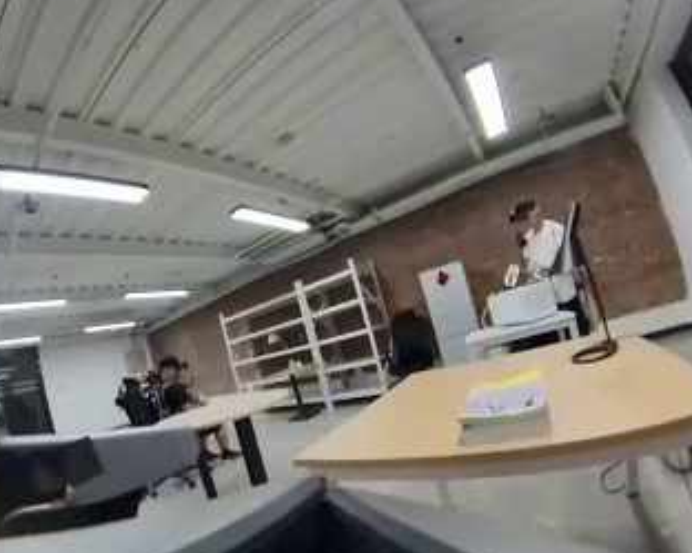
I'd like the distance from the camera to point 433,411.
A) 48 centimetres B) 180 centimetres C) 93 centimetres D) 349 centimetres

C) 93 centimetres

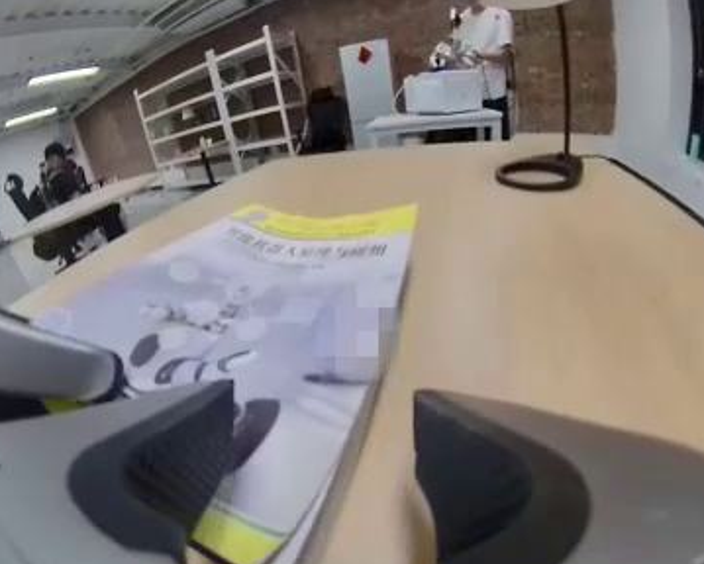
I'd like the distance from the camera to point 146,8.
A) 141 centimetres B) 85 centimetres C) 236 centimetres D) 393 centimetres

C) 236 centimetres

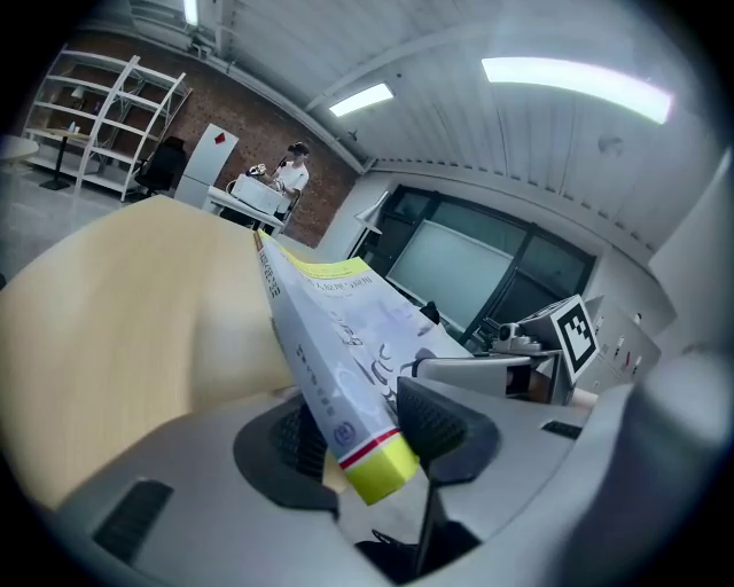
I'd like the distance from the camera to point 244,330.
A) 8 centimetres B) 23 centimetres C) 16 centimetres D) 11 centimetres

B) 23 centimetres

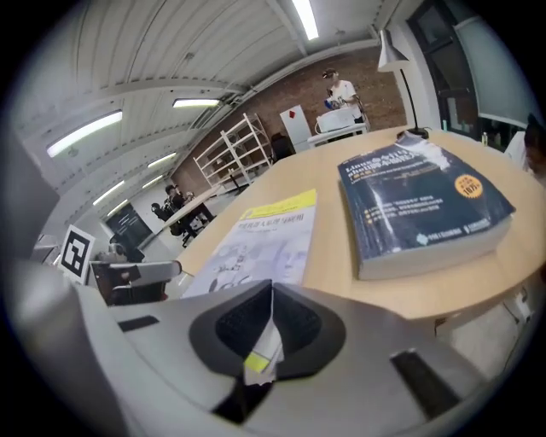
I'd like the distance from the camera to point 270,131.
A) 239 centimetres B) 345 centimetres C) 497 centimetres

B) 345 centimetres

